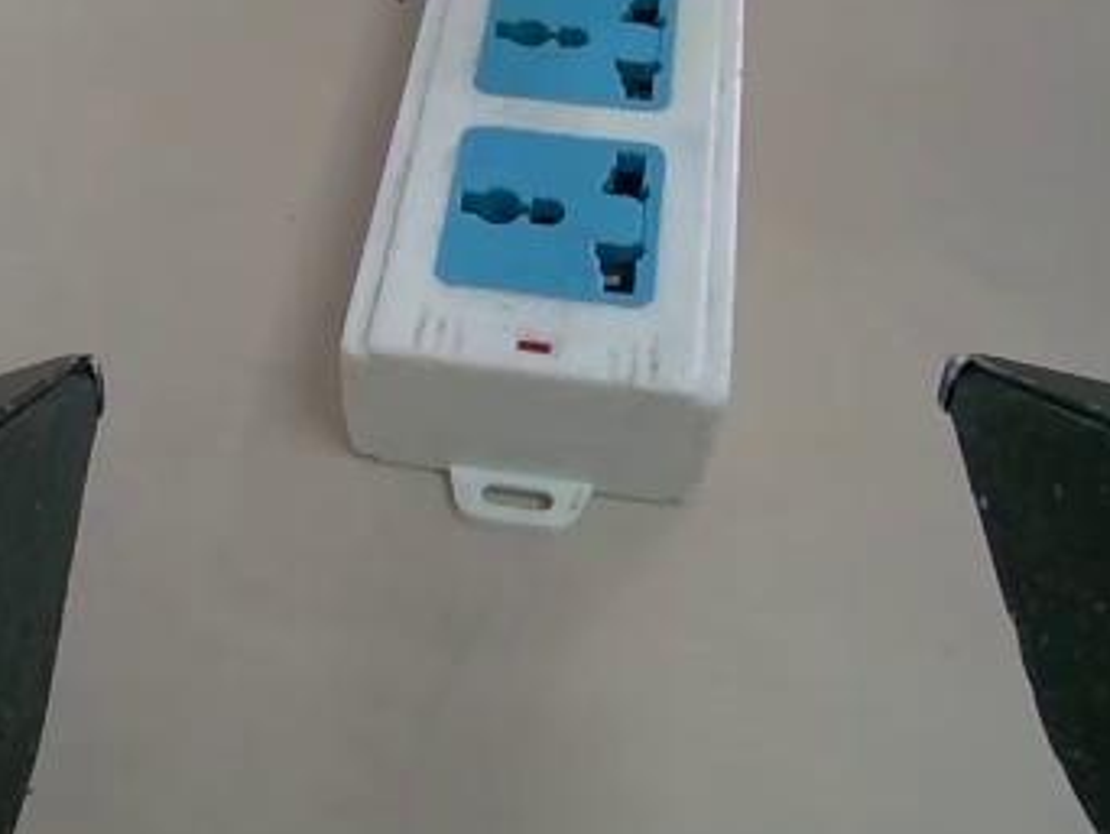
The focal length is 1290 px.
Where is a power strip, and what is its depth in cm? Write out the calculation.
Pixel: (540, 309)
Endpoints: (401, 119), (738, 142)
Size in the image = √((738 − 401)² + (142 − 119)²) = 338 px
Real size ≈ 5.3 cm
Depth = focal length × real size ÷ size in the image = 1290 × 5.3 ÷ 338 = 20.2 cm
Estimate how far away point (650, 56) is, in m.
0.212
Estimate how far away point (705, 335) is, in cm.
18.0
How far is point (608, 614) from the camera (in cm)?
19.4
